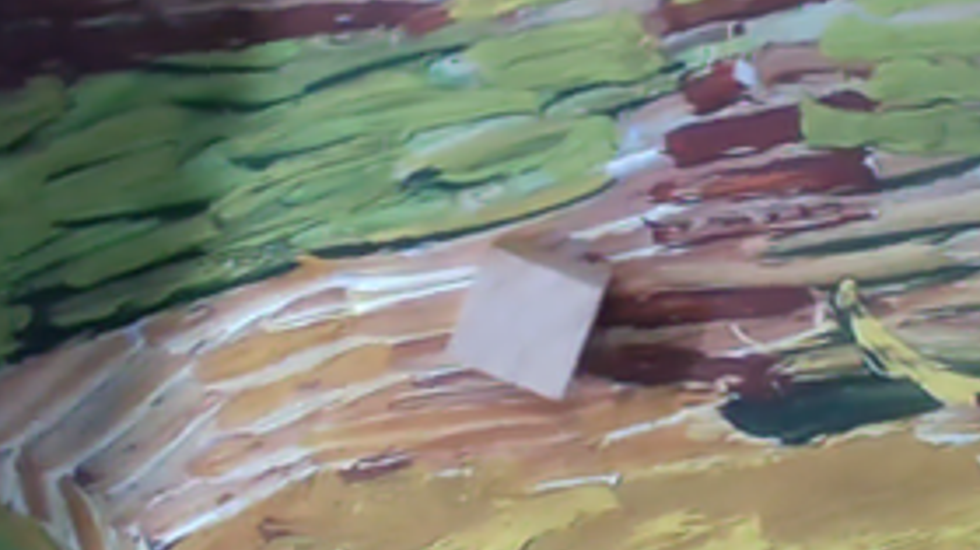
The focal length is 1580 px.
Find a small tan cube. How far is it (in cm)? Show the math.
Location: (537, 296)
Edge pixels: (504, 381), (551, 253)
Size in pixels = sqrt((551 - 504)^2 + (381 - 253)^2) = 136 px
Physical size: about 3.3 cm
Distance = focal length * physical size / size in pixels = 1580 * 3.3 / 136 = 38.3 cm
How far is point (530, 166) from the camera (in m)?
0.41
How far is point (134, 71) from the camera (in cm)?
41.3
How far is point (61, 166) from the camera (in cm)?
41.4
